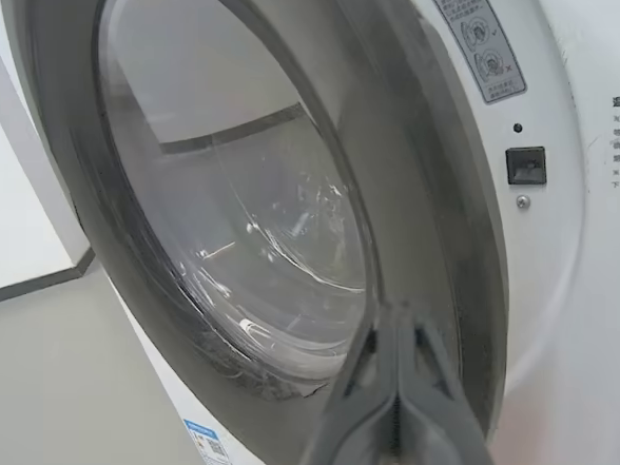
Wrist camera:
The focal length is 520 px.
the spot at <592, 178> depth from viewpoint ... 0.248 m.
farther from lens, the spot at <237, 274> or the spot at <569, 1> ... The spot at <237, 274>.
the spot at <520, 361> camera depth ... 0.334 m.
